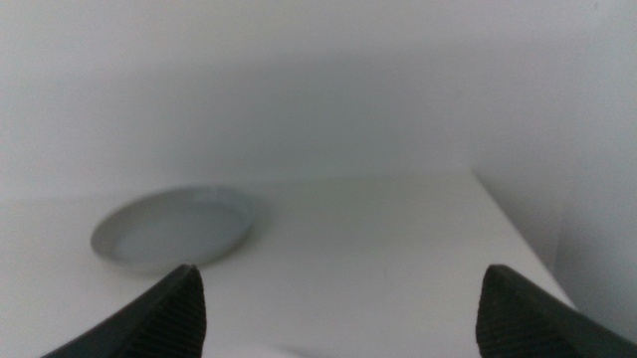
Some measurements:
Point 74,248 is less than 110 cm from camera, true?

yes

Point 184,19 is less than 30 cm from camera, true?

no

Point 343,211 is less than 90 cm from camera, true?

yes

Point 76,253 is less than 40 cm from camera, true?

no

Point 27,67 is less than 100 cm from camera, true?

yes

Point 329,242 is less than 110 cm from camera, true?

yes

